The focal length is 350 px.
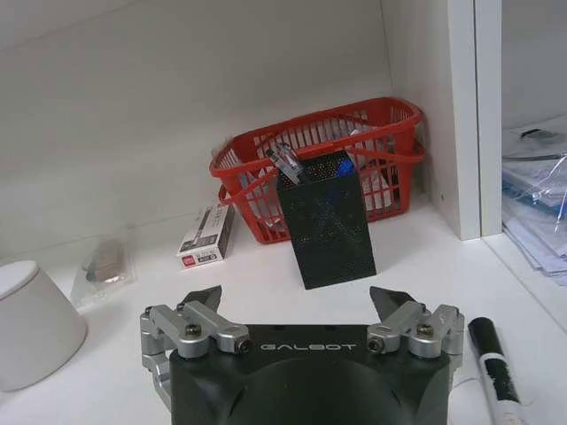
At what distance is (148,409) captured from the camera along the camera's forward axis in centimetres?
26.9

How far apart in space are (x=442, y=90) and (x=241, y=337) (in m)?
0.29

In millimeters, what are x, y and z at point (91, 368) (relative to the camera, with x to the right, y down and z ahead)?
(-180, 147, 330)

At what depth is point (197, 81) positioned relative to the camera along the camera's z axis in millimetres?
521

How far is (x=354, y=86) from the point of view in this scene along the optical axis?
51.0cm

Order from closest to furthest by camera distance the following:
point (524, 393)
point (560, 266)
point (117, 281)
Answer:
1. point (524, 393)
2. point (560, 266)
3. point (117, 281)

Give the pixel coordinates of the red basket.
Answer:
(390, 119)

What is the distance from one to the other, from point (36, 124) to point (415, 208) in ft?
1.99

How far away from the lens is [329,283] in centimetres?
34.0

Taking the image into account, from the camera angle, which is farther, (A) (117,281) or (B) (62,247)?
(B) (62,247)

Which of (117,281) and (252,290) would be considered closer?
(252,290)

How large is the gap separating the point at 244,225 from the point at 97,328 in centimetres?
23.2

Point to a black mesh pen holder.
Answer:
(325, 220)

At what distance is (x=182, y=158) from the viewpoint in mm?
580

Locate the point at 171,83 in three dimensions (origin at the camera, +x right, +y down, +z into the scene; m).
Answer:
(-0.164, -0.202, 0.526)

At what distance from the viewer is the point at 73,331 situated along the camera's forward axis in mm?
360

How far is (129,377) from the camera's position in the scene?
1.005ft

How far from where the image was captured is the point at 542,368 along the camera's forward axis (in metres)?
0.21

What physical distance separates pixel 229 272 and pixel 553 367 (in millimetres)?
308
